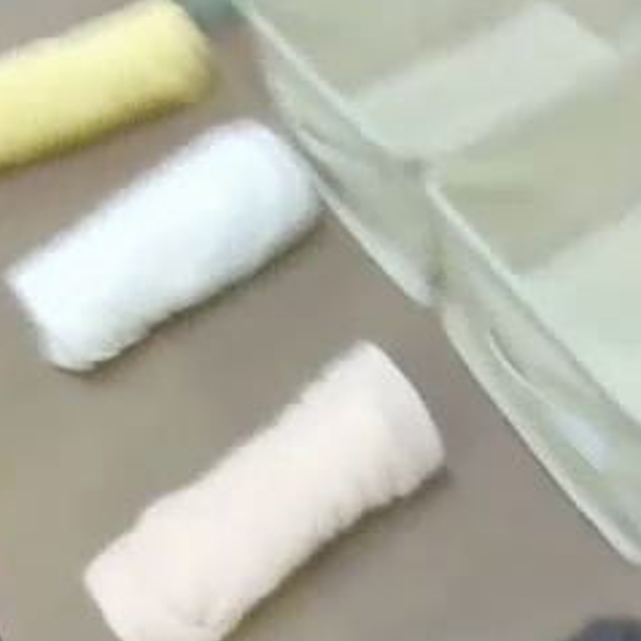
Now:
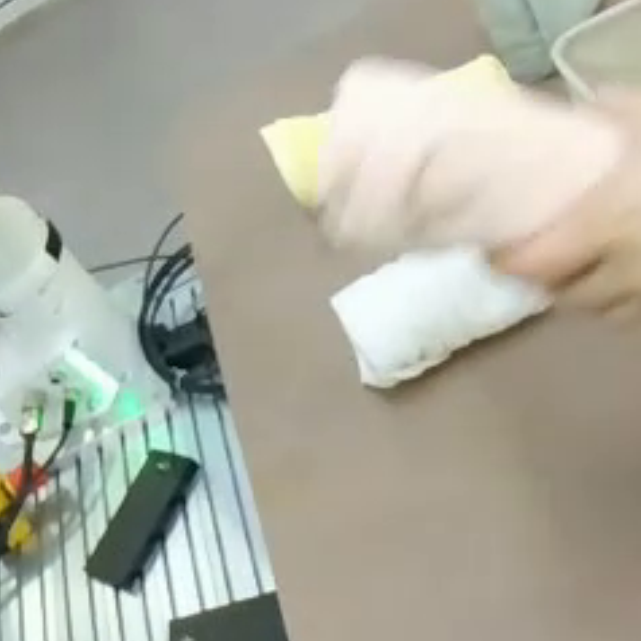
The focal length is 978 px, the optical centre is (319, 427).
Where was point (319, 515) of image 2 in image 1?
[20, 516]
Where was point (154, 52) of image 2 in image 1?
out of view
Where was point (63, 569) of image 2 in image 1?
out of view
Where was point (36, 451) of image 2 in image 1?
out of view
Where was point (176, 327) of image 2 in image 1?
out of view
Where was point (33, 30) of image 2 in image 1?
out of view
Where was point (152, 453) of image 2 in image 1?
out of view
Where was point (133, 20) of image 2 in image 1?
out of view
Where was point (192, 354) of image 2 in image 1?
out of view
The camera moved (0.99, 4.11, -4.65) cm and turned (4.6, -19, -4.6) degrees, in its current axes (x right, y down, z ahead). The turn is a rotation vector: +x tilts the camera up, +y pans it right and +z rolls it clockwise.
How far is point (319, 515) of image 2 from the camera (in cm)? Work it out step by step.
Same point in image 1: (20, 516)
Lens distortion: too large to triangulate
Depth ≈ 70.5 cm
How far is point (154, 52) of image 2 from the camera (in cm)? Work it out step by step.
Same point in image 1: out of view, so can't triangulate
Depth ≈ 323.3 cm
